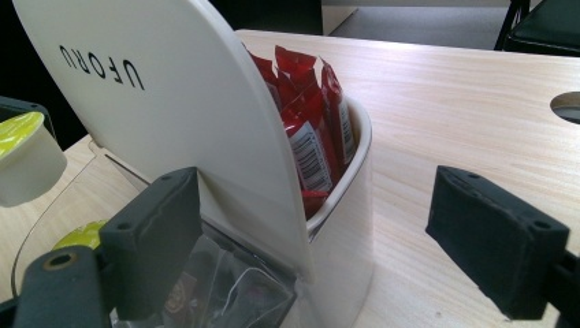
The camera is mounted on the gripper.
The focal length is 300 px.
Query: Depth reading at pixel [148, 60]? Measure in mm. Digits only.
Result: 74
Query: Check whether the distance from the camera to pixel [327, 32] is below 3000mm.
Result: yep
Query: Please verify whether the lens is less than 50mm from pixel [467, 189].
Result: nope
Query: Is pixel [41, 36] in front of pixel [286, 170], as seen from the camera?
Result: nope
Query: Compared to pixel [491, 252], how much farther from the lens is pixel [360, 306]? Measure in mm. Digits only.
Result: 126
